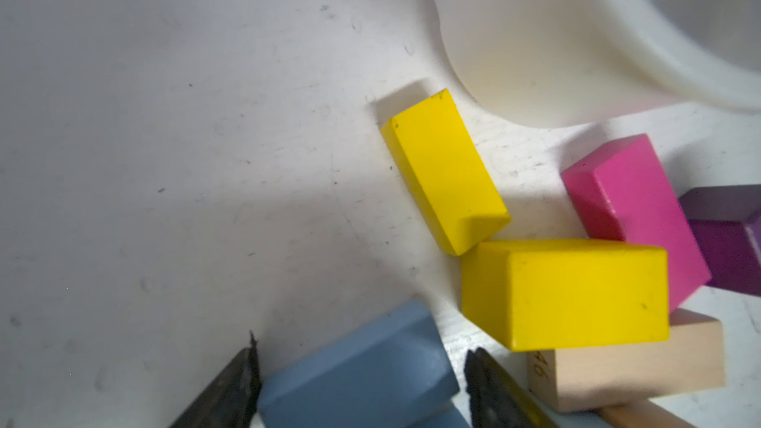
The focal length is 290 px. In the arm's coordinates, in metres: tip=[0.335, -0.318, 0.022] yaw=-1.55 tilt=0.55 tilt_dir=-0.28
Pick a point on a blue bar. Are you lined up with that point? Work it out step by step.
Blue bar: at (355, 382)
Spot straight below the gripper: (360, 360)
Gap right in the image ~ -0.002 m
Gap up in the image ~ -0.004 m
Image right, in the arm's axes = (cos(yaw), sin(yaw)) = (cos(-1.55), sin(-1.55)) = (0.021, -1.000)
Image up, in the arm's axes = (-sin(yaw), cos(yaw)) = (1.000, 0.021)
Move = gap right * image right + gap up * image up = -0.002 * (0.021, -1.000) + (-0.004) * (1.000, 0.021) = (-0.004, 0.002) m
Goal = tip + move = (0.335, -0.318) + (-0.004, 0.002) = (0.331, -0.316) m
Length of the move = sqrt((-0.004)**2 + 0.002**2) = 0.004 m
Lined up (within 0.02 m)? 0.004 < 0.02, so yes
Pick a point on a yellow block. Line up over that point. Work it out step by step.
Yellow block: at (566, 294)
Spot straight below the gripper: (360, 360)
Gap right in the image ~ 0.059 m
Gap up in the image ~ 0.023 m
Image right, in the arm's axes = (cos(yaw), sin(yaw)) = (cos(-1.55), sin(-1.55)) = (0.021, -1.000)
Image up, in the arm's axes = (-sin(yaw), cos(yaw)) = (1.000, 0.021)
Move = gap right * image right + gap up * image up = 0.059 * (0.021, -1.000) + 0.023 * (1.000, 0.021) = (0.024, -0.059) m
Goal = tip + move = (0.335, -0.318) + (0.024, -0.059) = (0.359, -0.377) m
Length of the move = sqrt(0.024**2 + (-0.059)**2) = 0.064 m
Already lined up (within 0.02 m)? 0.064 >= 0.02, so no
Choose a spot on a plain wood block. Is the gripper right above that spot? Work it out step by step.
Plain wood block: at (632, 360)
Spot straight below the gripper: (360, 360)
Gap right in the image ~ 0.100 m
Gap up in the image ~ -0.004 m
Image right, in the arm's axes = (cos(yaw), sin(yaw)) = (cos(-1.55), sin(-1.55)) = (0.021, -1.000)
Image up, in the arm's axes = (-sin(yaw), cos(yaw)) = (1.000, 0.021)
Move = gap right * image right + gap up * image up = 0.100 * (0.021, -1.000) + (-0.004) * (1.000, 0.021) = (-0.002, -0.100) m
Goal = tip + move = (0.335, -0.318) + (-0.002, -0.100) = (0.333, -0.418) m
Length of the move = sqrt((-0.002)**2 + (-0.100)**2) = 0.100 m
Lined up (within 0.02 m)? 0.100 >= 0.02, so no
